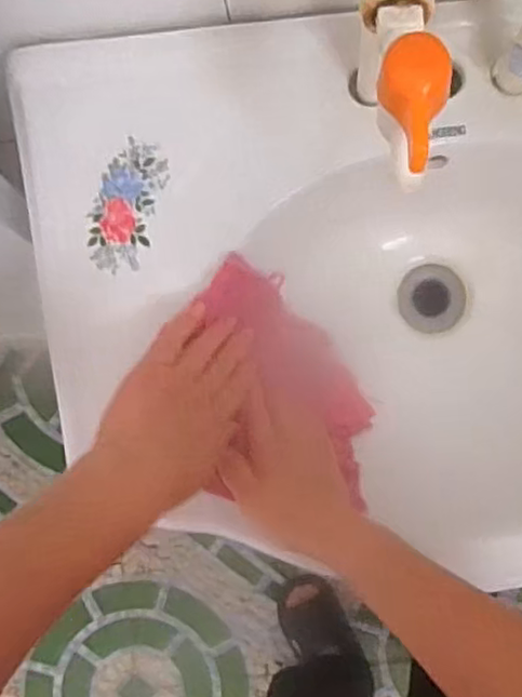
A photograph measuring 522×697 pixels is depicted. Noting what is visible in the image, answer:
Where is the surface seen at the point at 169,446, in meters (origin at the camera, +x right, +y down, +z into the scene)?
(-0.055, 0.063, 0.432)

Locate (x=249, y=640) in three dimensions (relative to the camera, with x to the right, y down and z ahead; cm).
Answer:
(-2.1, 52.7, 120.4)

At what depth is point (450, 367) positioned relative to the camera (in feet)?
2.058

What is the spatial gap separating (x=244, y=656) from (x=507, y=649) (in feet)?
3.132

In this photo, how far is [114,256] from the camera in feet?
1.696

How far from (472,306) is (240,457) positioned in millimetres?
268

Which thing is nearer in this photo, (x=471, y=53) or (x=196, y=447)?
(x=196, y=447)

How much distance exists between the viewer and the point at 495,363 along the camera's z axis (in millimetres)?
611

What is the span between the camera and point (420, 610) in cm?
38.2

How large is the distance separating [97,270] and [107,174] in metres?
0.068

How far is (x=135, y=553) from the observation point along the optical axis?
1199mm

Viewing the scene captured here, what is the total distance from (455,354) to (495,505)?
0.143 metres

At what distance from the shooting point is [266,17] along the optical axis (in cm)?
51.6

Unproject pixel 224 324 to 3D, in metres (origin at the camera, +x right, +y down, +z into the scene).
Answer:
(-0.025, -0.015, 0.513)

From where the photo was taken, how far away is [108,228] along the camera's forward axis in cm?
51.8

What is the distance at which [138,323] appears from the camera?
0.515 metres

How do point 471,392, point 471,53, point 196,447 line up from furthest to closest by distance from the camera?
point 471,392
point 471,53
point 196,447

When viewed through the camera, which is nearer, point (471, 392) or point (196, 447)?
point (196, 447)

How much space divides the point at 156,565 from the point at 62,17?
35.49 inches

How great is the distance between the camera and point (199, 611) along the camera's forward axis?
1.215 m

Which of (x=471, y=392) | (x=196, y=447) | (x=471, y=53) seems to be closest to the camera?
(x=196, y=447)

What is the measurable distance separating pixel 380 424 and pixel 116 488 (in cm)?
32.4
